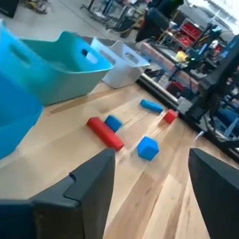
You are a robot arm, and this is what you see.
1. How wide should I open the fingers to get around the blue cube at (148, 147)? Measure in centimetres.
4.3
